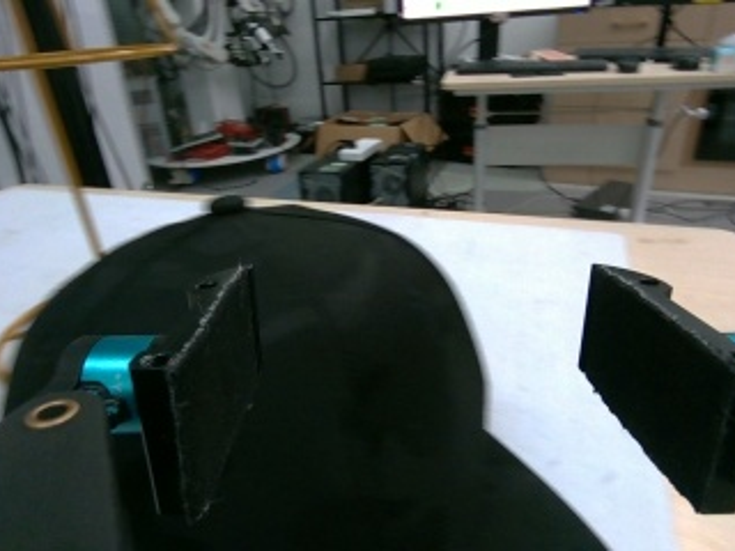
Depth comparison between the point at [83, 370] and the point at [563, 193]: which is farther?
The point at [563, 193]
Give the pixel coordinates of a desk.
[602, 79]
